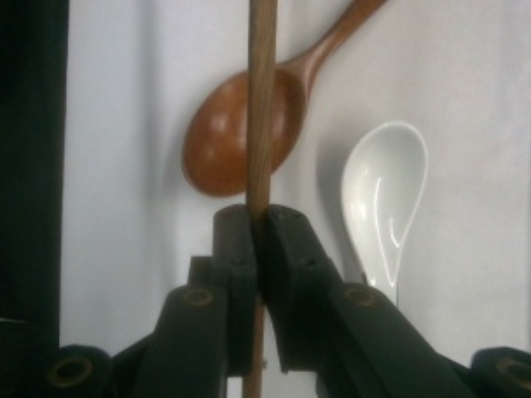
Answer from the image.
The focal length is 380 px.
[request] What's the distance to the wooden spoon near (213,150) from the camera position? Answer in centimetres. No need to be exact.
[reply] 15
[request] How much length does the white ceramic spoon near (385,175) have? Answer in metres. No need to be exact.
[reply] 0.06
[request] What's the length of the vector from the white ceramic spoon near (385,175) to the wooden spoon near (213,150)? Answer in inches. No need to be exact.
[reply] 3
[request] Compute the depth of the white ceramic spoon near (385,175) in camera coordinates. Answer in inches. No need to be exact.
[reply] 7
